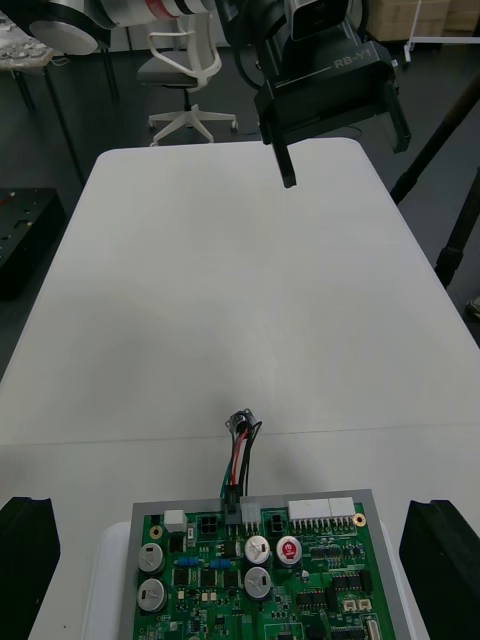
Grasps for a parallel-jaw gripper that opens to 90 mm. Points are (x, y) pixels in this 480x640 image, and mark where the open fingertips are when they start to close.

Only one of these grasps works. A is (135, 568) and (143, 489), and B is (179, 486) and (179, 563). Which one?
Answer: B

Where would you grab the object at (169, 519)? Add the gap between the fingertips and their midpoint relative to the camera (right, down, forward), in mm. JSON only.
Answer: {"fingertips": [[162, 494], [192, 555]], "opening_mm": 51, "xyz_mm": [-44, 154, 298]}

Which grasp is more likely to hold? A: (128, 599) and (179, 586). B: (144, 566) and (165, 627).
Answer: A

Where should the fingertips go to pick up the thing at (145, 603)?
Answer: [[108, 604], [200, 587]]

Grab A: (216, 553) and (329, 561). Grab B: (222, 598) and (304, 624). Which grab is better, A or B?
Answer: A

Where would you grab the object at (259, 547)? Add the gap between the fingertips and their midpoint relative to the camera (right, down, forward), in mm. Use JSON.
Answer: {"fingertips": [[234, 550], [310, 573]], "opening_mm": 56, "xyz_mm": [27, 173, 280]}

